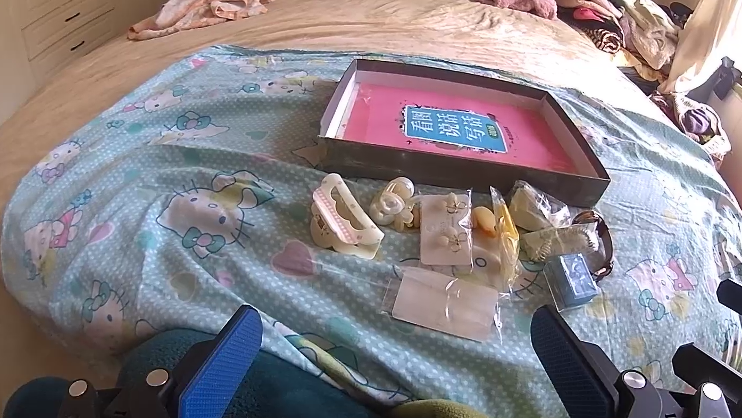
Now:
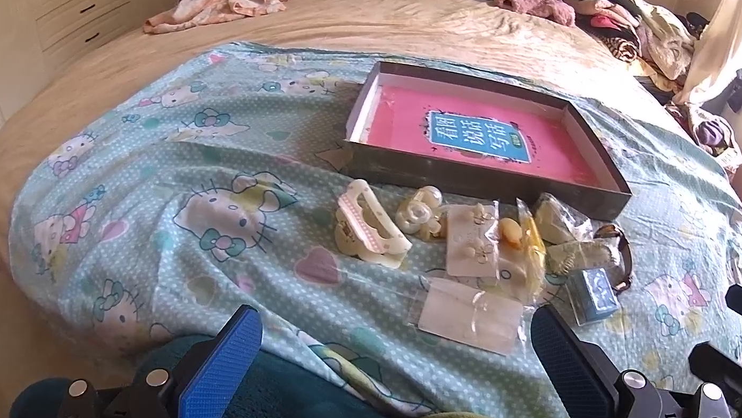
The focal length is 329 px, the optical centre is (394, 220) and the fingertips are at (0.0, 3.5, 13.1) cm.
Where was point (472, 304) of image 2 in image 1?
[446, 291]
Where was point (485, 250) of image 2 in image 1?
[459, 238]
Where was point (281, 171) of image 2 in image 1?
[259, 169]
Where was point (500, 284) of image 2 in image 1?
[475, 272]
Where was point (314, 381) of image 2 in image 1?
[291, 370]
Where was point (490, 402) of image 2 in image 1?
[467, 389]
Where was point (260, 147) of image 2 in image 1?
[239, 147]
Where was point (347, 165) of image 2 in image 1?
[322, 160]
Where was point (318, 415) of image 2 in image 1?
[296, 403]
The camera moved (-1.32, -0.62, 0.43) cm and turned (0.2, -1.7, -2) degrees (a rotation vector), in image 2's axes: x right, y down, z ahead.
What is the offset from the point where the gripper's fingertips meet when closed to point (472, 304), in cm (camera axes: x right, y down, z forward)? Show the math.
Same point in image 1: (446, 291)
Lens distortion: too large to triangulate
Depth: about 21.7 cm
Right of the camera: about 5.4 cm
Down from the camera: about 5.8 cm
From the fingertips = (right, down, depth) - fingertips = (5.4, 5.8, 21.7) - (0.0, 3.5, 13.1) = (5.4, 2.3, 8.6) cm
Is that point where the fingertips would close? no
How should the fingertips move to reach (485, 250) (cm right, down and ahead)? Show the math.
Same point in image 1: (459, 238)
Lens distortion: too large to triangulate
Depth: about 24.7 cm
Right of the camera: about 7.1 cm
Down from the camera: about 2.4 cm
From the fingertips = (right, down, depth) - fingertips = (7.1, 2.4, 24.7) - (0.0, 3.5, 13.1) = (7.1, -1.1, 11.6) cm
Is that point where the fingertips would close? no
